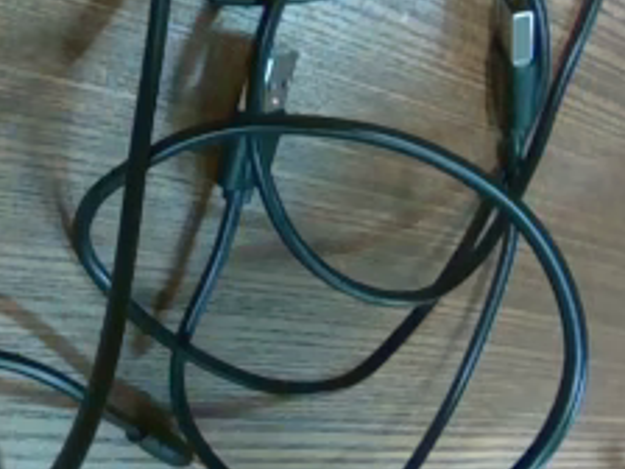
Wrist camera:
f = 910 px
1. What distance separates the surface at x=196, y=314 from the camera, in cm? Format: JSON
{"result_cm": 20.4}
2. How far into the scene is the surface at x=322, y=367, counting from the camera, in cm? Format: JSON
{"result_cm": 24.6}
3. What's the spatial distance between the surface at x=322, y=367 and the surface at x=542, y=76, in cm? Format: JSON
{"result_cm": 9.1}
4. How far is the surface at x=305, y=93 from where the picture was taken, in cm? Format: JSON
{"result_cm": 19.6}
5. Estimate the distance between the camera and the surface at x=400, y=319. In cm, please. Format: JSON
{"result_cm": 25.7}
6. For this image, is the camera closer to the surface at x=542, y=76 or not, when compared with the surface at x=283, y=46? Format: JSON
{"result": false}
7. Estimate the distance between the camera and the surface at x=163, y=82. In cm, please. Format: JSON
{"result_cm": 17.3}
